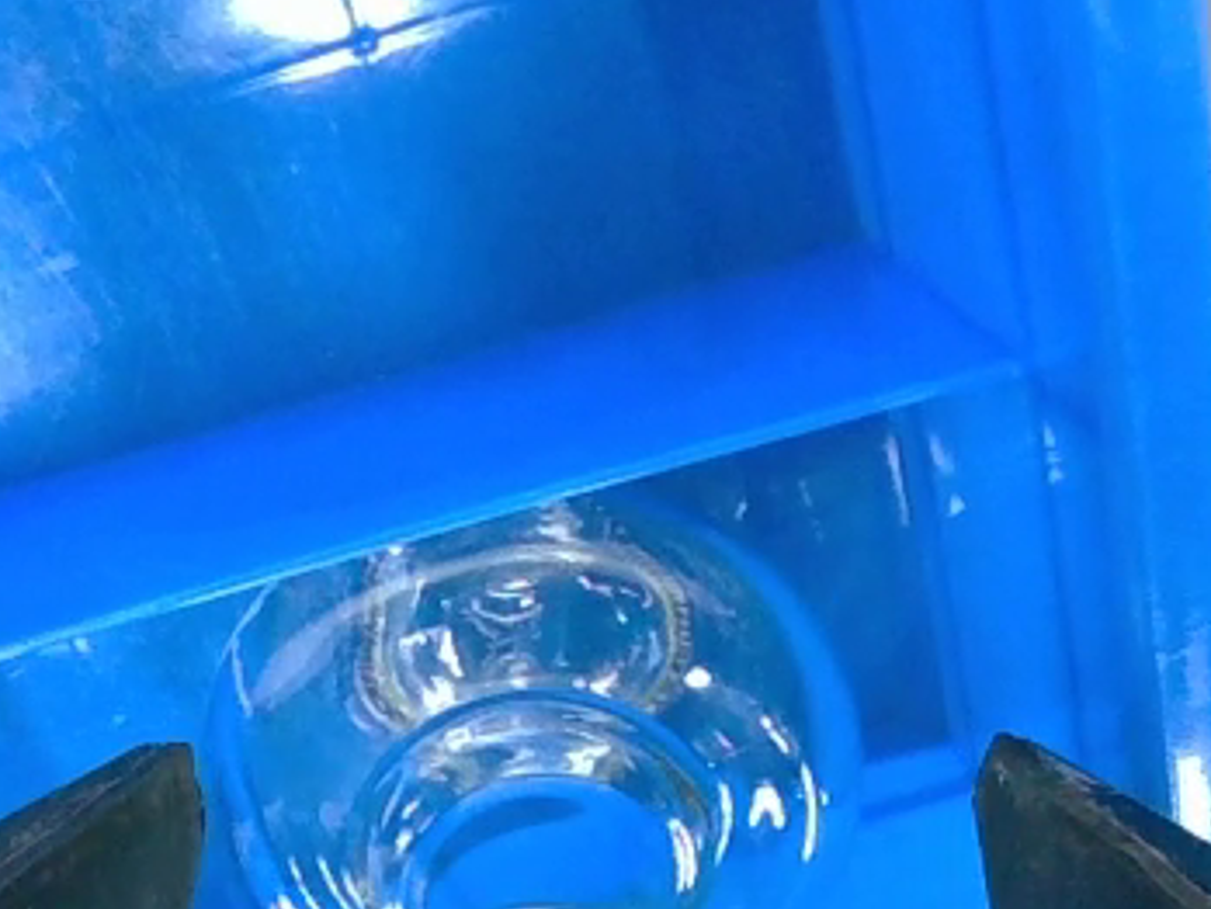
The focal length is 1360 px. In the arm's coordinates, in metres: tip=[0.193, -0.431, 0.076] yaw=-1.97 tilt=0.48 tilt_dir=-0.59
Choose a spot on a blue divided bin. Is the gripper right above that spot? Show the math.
Blue divided bin: at (36, 213)
Where the gripper would land: (581, 780)
Error right in the image ≈ -0.065 m
Error up in the image ≈ 0.056 m
Image right, in the arm's axes = (cos(yaw), sin(yaw)) = (cos(-1.97), sin(-1.97)) = (-0.389, -0.921)
Image up, in the arm's axes = (-sin(yaw), cos(yaw)) = (0.921, -0.389)
Move = error right × image right + error up × image up = -0.065 × (-0.389, -0.921) + 0.056 × (0.921, -0.389) = (0.077, 0.038) m
Target = tip + move = (0.193, -0.431) + (0.077, 0.038) = (0.270, -0.393) m
Distance to move = √(0.077² + 0.038²) = 0.086 m
Lined up (within 0.02 m)? 0.086 ≥ 0.02, so no
